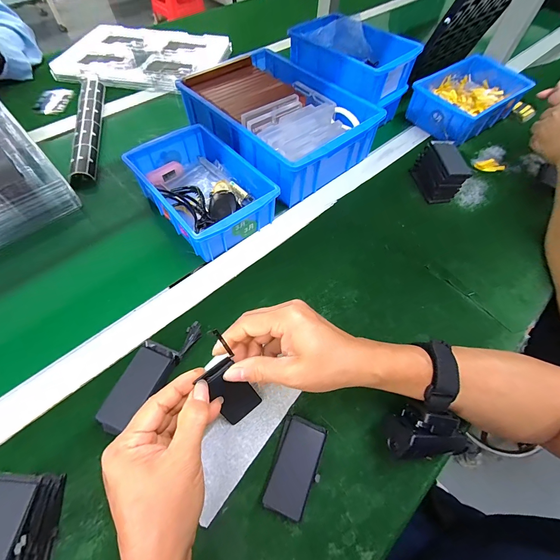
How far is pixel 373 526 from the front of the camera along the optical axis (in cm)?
25.1

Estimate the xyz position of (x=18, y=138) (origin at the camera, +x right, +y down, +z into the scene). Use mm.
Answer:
(-404, -218, 446)

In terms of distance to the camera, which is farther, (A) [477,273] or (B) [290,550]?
(A) [477,273]

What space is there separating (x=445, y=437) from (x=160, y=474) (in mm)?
229

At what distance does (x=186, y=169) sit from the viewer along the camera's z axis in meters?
0.463

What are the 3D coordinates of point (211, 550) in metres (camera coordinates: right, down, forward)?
(-0.057, 0.224, 0.240)

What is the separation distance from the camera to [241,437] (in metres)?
0.285

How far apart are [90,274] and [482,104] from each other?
2.534ft

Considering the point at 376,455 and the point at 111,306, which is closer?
the point at 376,455

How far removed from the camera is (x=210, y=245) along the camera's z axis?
0.364m

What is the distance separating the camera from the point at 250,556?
9.37 inches

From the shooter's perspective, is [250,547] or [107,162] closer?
[250,547]

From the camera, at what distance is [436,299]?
37.1 centimetres

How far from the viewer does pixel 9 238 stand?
1.408 feet

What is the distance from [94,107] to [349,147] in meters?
0.480

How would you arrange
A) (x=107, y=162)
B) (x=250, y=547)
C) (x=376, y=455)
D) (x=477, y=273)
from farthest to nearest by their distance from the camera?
(x=107, y=162) > (x=477, y=273) > (x=376, y=455) > (x=250, y=547)

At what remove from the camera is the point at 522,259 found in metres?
0.421

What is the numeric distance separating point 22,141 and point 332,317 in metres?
0.535

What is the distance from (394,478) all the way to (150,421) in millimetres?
224

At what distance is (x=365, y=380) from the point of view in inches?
9.35

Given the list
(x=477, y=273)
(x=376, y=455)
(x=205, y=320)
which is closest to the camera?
(x=376, y=455)

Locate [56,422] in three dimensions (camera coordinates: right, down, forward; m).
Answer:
(-0.224, 0.143, 0.290)

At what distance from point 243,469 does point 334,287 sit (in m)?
0.222
